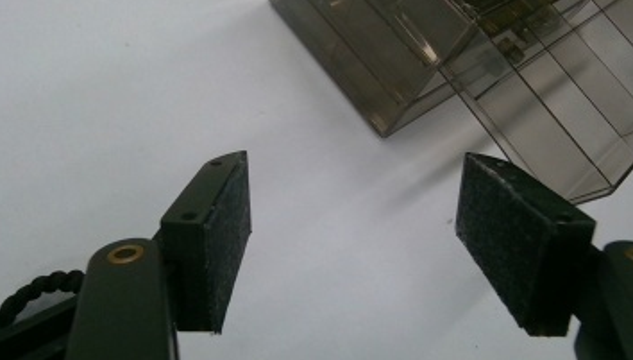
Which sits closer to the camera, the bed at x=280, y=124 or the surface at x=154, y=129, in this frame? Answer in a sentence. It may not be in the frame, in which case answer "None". None
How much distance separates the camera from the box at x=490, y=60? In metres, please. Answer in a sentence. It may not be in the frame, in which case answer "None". It's about 0.175 metres away.
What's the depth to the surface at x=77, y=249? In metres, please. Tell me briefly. Estimated at 0.190 metres.
